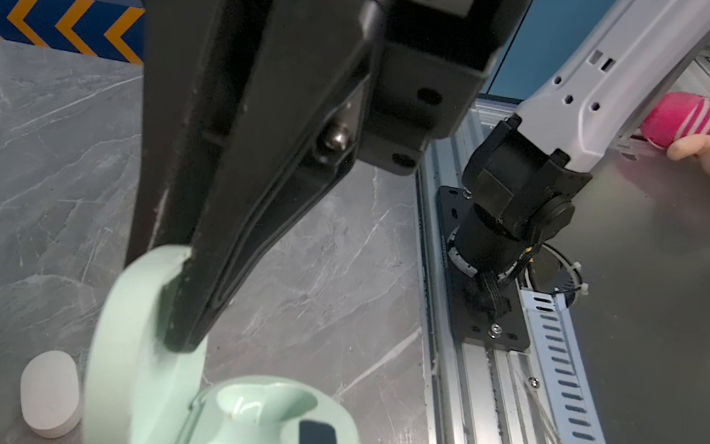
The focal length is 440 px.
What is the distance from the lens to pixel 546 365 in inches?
17.65

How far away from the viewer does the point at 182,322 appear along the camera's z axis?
8.8cm

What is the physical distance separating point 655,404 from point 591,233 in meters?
0.197

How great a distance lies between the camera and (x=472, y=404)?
0.404 metres

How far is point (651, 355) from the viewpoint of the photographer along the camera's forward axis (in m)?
0.488

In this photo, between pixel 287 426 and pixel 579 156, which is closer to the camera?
pixel 287 426

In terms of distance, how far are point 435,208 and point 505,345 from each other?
6.67 inches

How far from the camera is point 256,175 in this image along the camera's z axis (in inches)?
3.52

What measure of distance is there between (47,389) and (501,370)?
0.384 meters

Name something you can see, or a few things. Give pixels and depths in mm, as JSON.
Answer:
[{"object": "lid", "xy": [125, 376], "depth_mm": 65}]

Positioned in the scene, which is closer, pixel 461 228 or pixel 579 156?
pixel 579 156

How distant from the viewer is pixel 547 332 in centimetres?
47.5

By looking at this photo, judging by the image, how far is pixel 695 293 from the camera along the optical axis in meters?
0.563

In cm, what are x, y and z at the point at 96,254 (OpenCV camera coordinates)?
(-25.5, 3.0, 39.5)

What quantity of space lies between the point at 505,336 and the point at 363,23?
0.410 m

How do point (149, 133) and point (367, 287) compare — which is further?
point (367, 287)

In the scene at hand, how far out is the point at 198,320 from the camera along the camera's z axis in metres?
0.093

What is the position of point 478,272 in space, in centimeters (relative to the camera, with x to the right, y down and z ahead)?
(11.9, 4.9, 48.2)
